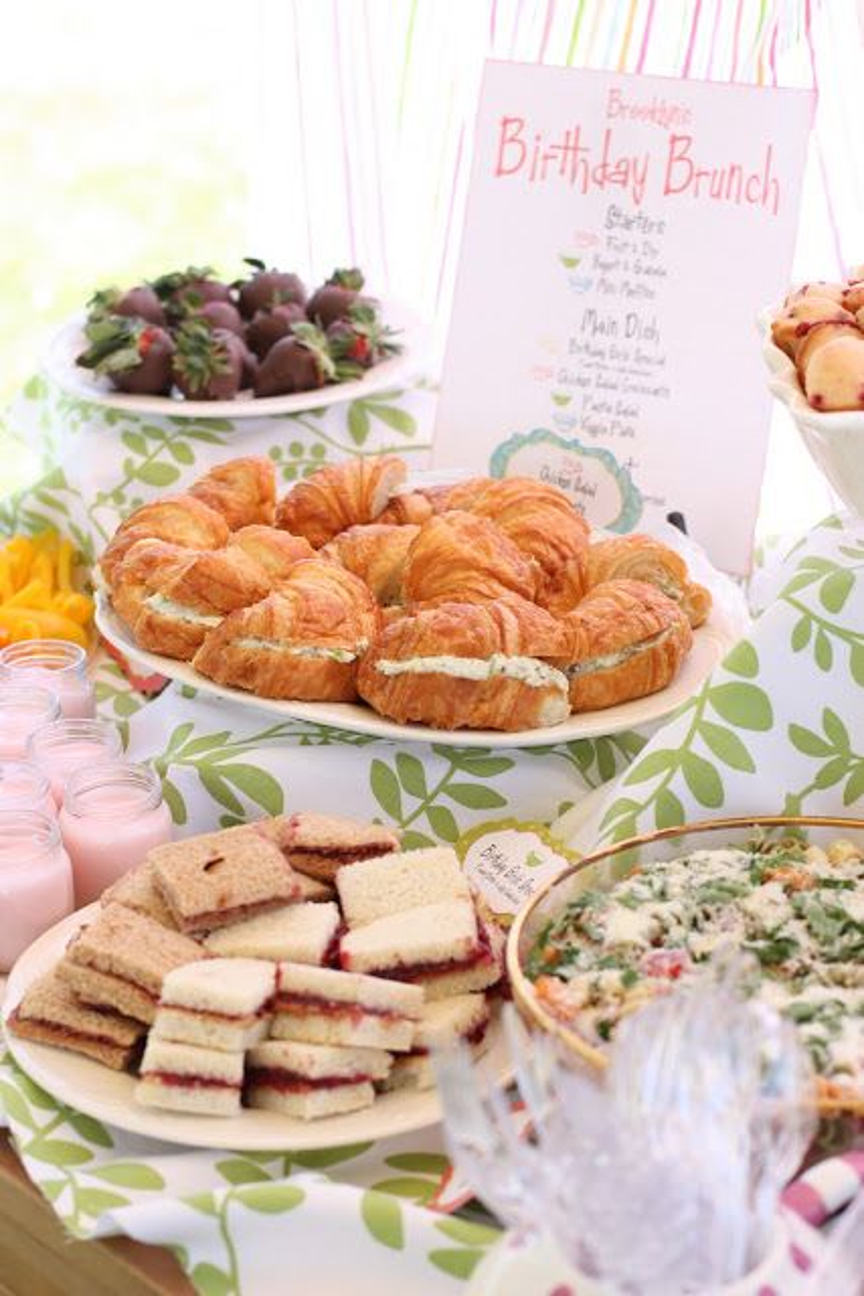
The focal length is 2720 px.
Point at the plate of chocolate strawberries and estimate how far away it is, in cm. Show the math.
Location: (235, 343)
Edge pixels: (49, 351), (417, 335)
Size in pixels = √((417 − 49)² + (351 − 335)²) = 368 px
Actual size ≈ 26.4 cm
Distance from the camera = focal length × actual size ÷ size in pixels = 2720 × 26.4 ÷ 368 = 195.1 cm
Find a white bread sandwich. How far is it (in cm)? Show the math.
Location: (425, 948)
Edge pixels: (340, 944), (498, 954)
Size in pixels = √((498 − 340)² + (954 − 944)²) = 158 px
Actual size ≈ 7.7 cm
Distance from the camera = focal length × actual size ÷ size in pixels = 2720 × 7.7 ÷ 158 = 132.6 cm
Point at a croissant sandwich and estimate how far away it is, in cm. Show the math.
Location: (468, 669)
Edge pixels: (361, 669), (559, 671)
Size in pixels = √((559 − 361)² + (671 − 669)²) = 198 px
Actual size ≈ 11.1 cm
Distance from the camera = focal length × actual size ÷ size in pixels = 2720 × 11.1 ÷ 198 = 152.5 cm
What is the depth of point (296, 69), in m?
2.13
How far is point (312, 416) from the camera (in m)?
1.95
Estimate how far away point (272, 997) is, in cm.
129.6
